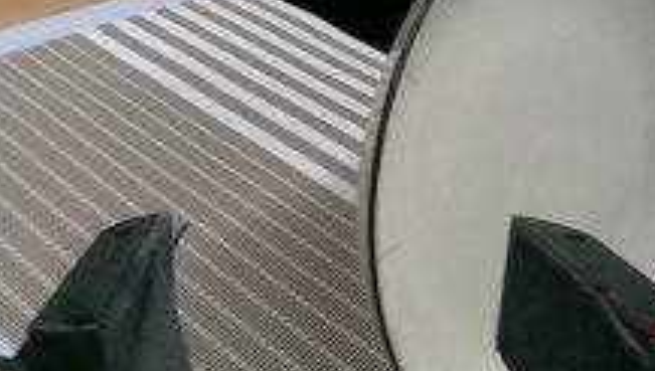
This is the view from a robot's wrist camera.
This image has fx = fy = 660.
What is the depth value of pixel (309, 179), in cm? 30.6 cm.
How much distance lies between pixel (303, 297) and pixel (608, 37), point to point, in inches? 5.4 in.
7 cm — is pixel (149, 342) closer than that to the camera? No.
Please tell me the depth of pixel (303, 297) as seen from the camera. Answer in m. 0.248 m.
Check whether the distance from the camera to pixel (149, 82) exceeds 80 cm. No.
